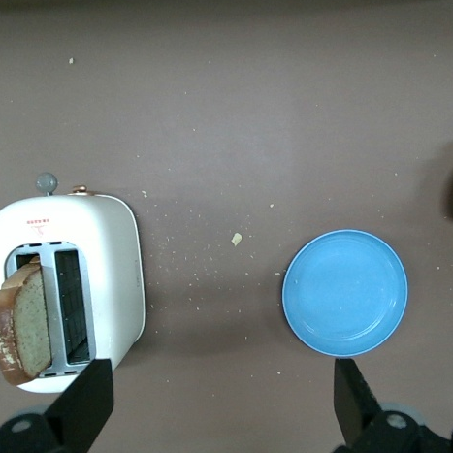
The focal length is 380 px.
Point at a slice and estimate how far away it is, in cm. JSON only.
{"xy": [17, 314], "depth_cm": 35.2}
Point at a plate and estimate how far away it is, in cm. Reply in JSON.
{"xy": [345, 280], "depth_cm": 59.3}
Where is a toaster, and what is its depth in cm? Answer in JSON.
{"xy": [80, 232], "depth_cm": 40.9}
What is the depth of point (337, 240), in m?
0.583
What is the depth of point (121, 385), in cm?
58.1
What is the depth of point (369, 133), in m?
0.590
